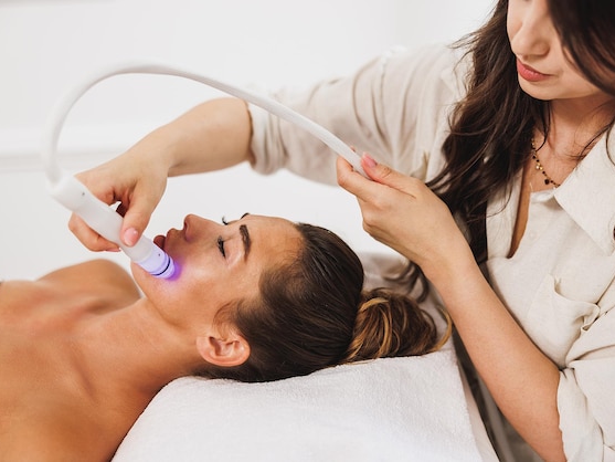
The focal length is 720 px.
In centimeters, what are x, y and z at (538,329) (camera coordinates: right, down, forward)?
(38, 16, 116)

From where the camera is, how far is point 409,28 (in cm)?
226

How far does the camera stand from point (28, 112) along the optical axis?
2.13 m

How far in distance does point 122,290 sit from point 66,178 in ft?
2.55

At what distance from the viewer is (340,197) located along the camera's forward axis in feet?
7.04

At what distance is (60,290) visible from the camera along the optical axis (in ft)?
4.97

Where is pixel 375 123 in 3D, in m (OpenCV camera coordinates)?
(0.13, -0.21, 1.40)

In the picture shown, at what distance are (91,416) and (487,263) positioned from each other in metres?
0.73

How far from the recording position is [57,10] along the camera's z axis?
2.18 meters

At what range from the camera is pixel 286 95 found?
4.82 feet

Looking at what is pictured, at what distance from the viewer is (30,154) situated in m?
2.05

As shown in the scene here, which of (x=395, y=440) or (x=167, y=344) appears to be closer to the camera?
(x=395, y=440)

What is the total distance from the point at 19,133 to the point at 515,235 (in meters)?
1.51

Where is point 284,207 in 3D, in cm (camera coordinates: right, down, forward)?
(-7, -7, 211)

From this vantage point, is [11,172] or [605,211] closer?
[605,211]

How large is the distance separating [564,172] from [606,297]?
0.22m

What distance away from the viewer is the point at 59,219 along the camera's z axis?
2.03 metres

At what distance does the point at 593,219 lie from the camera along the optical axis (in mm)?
1063

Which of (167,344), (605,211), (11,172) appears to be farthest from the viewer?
(11,172)

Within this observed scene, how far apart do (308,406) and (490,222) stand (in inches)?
17.4

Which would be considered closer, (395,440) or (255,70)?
(395,440)

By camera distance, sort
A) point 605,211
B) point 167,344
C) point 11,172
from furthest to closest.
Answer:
point 11,172
point 167,344
point 605,211

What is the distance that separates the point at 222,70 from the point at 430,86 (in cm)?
105
